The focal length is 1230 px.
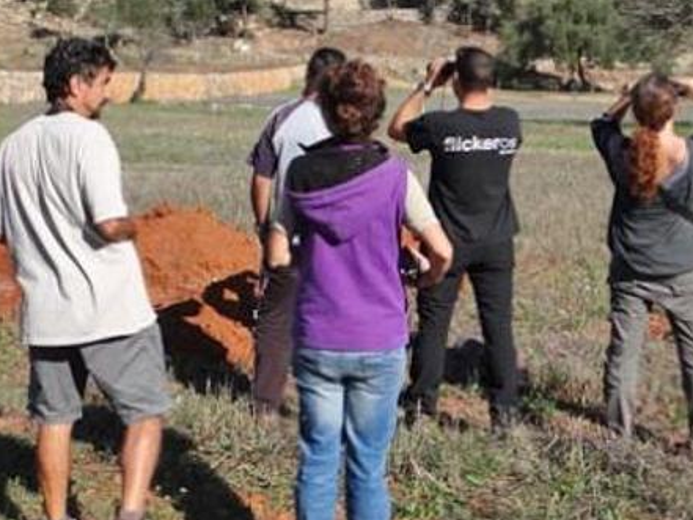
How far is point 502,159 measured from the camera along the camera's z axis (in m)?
5.84

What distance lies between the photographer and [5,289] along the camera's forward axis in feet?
29.2

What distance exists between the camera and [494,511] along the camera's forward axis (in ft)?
16.5

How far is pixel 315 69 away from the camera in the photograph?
18.5 feet

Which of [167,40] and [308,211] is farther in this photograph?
[167,40]

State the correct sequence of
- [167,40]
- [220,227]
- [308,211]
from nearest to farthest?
1. [308,211]
2. [220,227]
3. [167,40]

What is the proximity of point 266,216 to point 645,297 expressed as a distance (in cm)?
181

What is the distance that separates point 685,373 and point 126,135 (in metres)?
22.9

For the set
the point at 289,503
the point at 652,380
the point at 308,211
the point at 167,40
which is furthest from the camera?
the point at 167,40

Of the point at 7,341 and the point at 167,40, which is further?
the point at 167,40

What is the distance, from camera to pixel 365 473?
4.00m

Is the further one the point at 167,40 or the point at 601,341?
the point at 167,40

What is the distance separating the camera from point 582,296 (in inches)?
393

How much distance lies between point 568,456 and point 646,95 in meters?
1.62

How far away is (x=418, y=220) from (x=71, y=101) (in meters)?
1.24

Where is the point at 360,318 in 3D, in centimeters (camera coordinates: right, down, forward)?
(4, 19, 393)

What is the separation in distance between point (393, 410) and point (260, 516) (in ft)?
4.03

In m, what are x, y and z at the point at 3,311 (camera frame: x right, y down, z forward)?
(-2.43, 0.37, 8.55)

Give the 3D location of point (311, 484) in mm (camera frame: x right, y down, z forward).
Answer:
(-115, 736, 4038)

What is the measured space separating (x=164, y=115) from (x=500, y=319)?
3191cm

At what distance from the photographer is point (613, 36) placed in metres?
61.7

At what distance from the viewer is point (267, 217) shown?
19.2ft

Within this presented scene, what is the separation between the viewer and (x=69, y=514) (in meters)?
4.86
